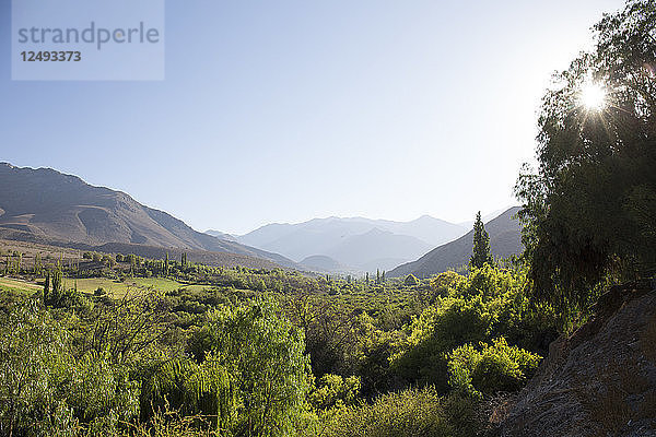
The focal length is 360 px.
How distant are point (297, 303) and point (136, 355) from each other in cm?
1623

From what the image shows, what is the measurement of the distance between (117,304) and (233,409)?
71.6ft

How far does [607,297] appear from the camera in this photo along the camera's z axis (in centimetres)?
1148

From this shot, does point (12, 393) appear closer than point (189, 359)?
Yes

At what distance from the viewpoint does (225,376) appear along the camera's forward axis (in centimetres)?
1177

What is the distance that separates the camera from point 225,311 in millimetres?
15234

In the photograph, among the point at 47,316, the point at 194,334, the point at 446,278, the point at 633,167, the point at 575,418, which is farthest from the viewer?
the point at 446,278

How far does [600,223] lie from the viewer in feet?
33.5

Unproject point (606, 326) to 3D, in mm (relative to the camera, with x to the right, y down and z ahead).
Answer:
(7974, 3086, 10273)

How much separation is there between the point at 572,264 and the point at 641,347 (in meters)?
4.46

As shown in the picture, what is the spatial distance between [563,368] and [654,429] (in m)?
4.71

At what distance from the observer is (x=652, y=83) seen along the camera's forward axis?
10.5 meters

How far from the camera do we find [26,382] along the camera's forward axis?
897 cm

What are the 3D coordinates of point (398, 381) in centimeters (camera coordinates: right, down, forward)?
(420, 975, 2138)

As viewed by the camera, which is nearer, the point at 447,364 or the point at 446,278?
the point at 447,364

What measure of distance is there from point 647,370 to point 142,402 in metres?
13.2

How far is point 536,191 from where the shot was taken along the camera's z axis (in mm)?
12953

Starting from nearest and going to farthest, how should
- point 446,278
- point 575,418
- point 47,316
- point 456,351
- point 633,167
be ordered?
1. point 575,418
2. point 633,167
3. point 47,316
4. point 456,351
5. point 446,278

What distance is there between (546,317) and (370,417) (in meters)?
8.39

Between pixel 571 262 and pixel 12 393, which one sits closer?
pixel 12 393

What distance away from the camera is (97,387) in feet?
32.9

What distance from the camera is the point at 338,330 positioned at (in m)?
33.0

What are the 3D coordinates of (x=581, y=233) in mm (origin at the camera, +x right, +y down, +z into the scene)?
(7579, 442, 10734)
